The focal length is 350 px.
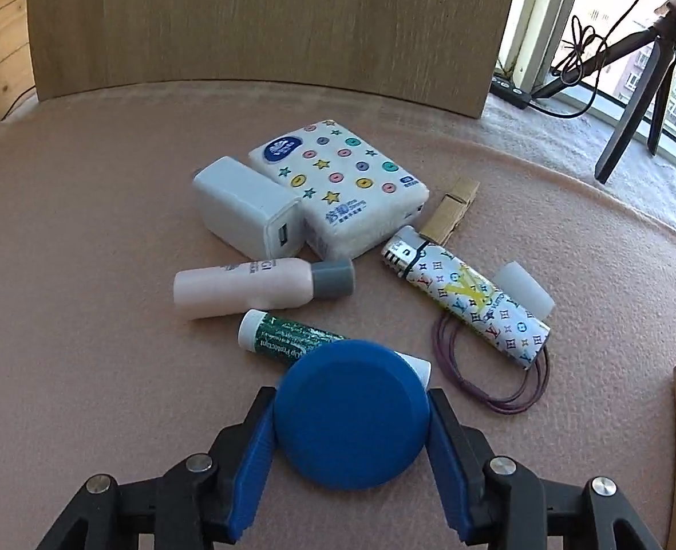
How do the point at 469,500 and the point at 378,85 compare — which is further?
the point at 378,85

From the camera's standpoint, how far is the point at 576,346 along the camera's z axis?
0.141 meters

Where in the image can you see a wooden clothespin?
(454, 209)

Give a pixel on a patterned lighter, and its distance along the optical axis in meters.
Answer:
(469,298), 0.139 meters

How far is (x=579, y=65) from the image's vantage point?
24.0 cm

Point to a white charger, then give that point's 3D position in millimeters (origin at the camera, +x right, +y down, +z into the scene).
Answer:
[245, 207], at (-38, -28, 140)

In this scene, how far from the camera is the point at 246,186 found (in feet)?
0.469

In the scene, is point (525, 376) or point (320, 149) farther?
point (320, 149)

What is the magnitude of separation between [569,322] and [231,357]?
0.159 meters

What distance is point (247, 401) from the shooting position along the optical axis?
0.125m

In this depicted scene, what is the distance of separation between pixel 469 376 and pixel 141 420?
134mm

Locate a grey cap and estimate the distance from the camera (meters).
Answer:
(333,280), 0.142 meters

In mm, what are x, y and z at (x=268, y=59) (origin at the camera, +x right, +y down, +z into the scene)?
(-62, -191, 267)

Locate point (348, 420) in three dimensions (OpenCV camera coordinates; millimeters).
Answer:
(3, 44, 100)

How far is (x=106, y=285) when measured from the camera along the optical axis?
152 mm

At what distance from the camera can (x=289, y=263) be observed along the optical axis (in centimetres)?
14.0

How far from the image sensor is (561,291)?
0.519 ft

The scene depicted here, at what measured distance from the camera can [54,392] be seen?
11.9 centimetres

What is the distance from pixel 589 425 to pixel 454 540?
0.080m

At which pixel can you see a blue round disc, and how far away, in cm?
[351, 413], 10.0 cm

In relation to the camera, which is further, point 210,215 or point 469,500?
point 210,215

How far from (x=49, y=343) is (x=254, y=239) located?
0.120 metres

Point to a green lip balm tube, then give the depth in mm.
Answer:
[285, 336], 124 mm
